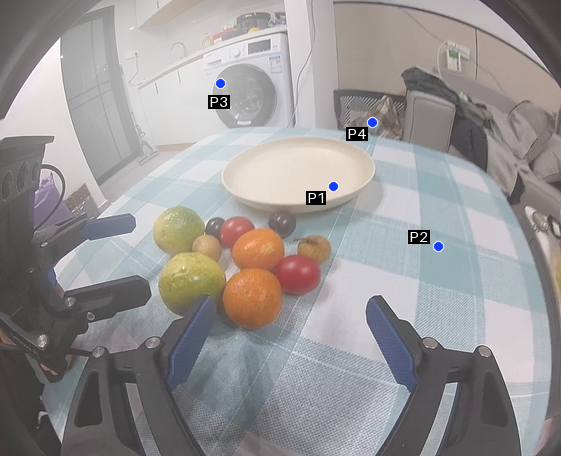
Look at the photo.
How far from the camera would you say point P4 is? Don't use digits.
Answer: One hundred nineteen centimetres.
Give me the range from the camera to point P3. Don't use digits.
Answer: One hundred one centimetres.
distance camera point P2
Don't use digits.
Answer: Eighteen centimetres.
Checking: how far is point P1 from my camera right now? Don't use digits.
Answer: Twenty-five centimetres.
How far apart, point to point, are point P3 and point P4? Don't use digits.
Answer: One hundred one centimetres.
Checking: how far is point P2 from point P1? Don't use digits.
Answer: Fourteen centimetres.
